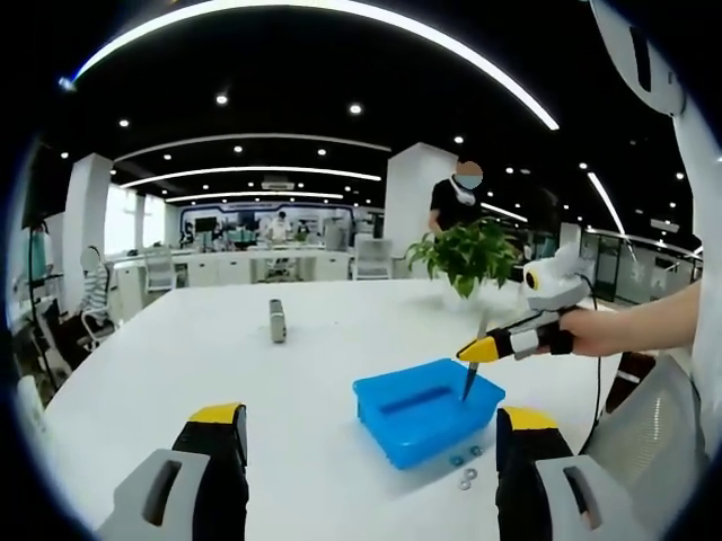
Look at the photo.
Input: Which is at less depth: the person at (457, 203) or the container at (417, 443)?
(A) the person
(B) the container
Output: (B)
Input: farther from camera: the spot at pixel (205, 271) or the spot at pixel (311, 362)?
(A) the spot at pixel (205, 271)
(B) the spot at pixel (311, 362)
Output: (A)
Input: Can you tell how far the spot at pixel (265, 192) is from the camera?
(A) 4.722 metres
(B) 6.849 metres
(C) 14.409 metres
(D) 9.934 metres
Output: (A)
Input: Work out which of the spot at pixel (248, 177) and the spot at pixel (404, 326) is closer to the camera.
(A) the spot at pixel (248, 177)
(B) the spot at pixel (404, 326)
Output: (B)
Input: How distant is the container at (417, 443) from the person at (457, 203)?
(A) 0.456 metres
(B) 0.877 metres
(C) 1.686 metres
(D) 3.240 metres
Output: (C)
